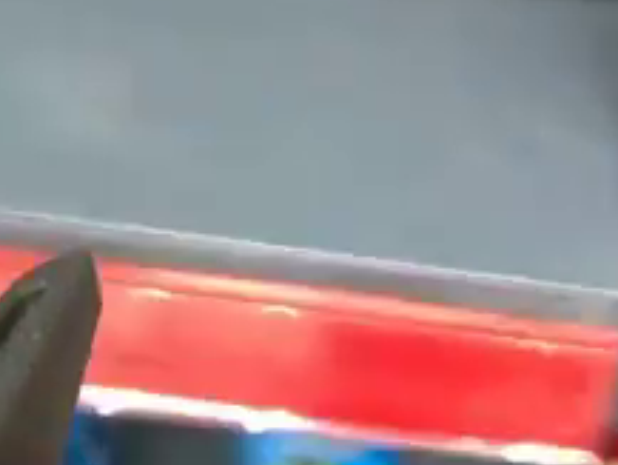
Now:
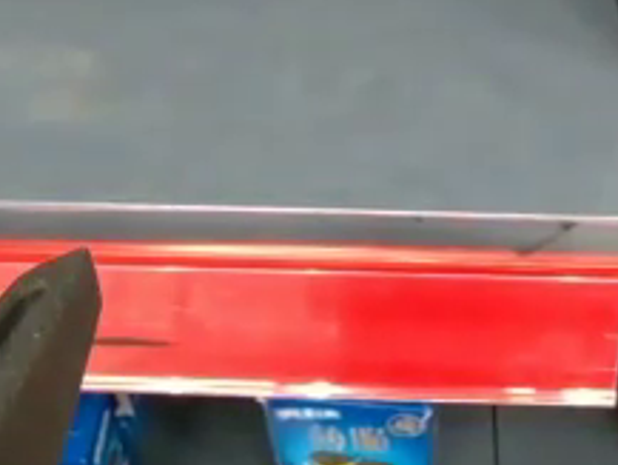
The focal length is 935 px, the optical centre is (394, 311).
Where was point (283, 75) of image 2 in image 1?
[309, 116]
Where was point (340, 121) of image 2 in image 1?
[360, 168]
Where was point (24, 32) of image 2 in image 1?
[60, 43]
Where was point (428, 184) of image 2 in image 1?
[440, 240]
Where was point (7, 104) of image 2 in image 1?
[40, 115]
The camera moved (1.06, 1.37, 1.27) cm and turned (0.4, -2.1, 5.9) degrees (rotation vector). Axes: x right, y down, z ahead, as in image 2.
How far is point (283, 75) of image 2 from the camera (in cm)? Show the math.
Same point in image 1: (309, 116)
Lens distortion: small
Corrected for the turn = (309, 116) rotated by (-0.4, 2.1, -5.9) degrees = (324, 131)
Disparity in y = 131 - 75 = 56 px
Pixels from centre = 131 - 311 = -180 px
Depth = (focal length * move down - pixels from centre * move ahead) / disparity = (935 * 1.37 - (-180) * 1.27) / 56 = (1280.95 - (-228.6)) / 56 = 1509.55 / 56 = 27.0 cm
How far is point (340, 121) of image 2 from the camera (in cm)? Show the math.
Same point in image 1: (360, 168)
Lens distortion: small
Corrected for the turn = (360, 168) rotated by (-0.4, 2.1, -5.9) degrees = (380, 177)
Disparity in y = 177 - 121 = 56 px
Pixels from centre = 177 - 311 = -134 px
Depth = (focal length * move down - pixels from centre * move ahead) / disparity = (935 * 1.37 - (-134) * 1.27) / 56 = (1280.95 - (-170.18)) / 56 = 1451.13 / 56 = 25.9 cm
